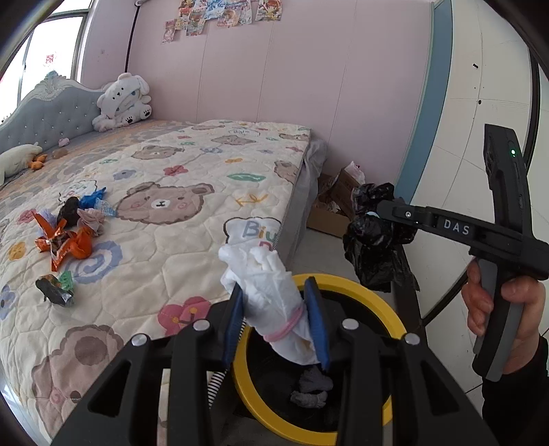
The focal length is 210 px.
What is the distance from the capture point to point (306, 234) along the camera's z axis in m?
1.407

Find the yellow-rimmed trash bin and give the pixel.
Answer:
(357,288)

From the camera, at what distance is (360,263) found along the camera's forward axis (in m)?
0.157

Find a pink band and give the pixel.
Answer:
[287, 326]

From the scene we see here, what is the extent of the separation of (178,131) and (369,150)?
1386 mm

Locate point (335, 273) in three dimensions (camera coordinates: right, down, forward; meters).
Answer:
(0.345, 0.225, 1.152)

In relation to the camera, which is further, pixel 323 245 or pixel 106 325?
pixel 323 245

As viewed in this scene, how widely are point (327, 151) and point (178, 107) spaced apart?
1.480m

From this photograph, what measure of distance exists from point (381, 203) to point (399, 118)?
1531mm

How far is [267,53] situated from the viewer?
1204 millimetres

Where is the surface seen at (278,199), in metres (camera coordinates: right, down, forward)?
(0.010, -0.084, 0.511)

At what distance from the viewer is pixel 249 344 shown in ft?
0.831

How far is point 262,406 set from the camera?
6.89 inches

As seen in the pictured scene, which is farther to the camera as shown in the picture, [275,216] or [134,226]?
[275,216]

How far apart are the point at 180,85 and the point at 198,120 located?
44.3 centimetres

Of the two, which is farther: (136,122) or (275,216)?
(136,122)

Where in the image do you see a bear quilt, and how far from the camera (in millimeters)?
[178, 192], 464 millimeters

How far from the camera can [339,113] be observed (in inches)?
52.77

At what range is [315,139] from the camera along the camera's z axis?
140.2 cm

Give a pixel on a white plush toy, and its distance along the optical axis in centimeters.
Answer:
(120, 103), 135.4 centimeters

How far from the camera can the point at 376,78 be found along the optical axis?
1089mm
